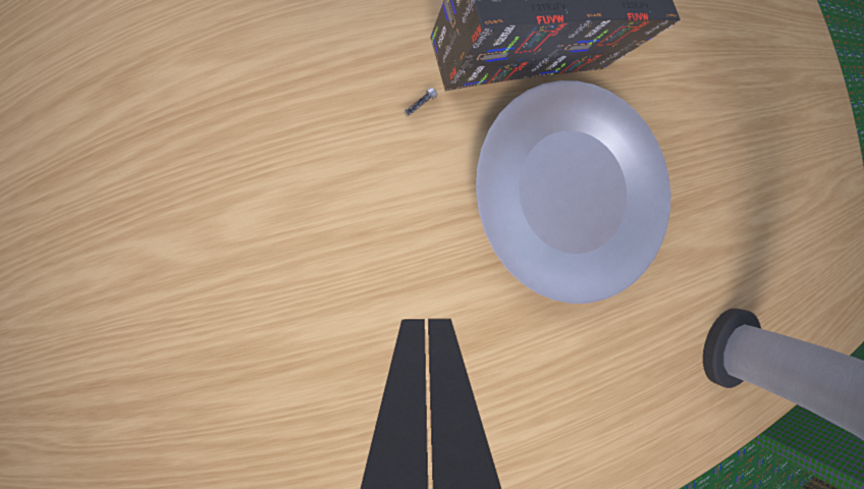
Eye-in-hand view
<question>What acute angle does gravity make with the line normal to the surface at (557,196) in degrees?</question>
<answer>approximately 0 deg</answer>
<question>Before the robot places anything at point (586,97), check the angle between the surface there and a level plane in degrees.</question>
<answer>approximately 23 deg</answer>
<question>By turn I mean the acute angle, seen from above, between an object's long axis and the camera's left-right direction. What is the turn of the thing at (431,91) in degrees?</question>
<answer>approximately 41 deg</answer>
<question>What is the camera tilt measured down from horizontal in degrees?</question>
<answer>approximately 81 deg</answer>
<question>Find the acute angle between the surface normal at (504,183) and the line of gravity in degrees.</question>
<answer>approximately 23 deg</answer>
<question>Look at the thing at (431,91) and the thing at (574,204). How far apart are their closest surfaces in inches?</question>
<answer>approximately 2.0 inches</answer>
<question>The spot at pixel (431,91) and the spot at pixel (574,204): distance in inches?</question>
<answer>approximately 6.1 inches</answer>
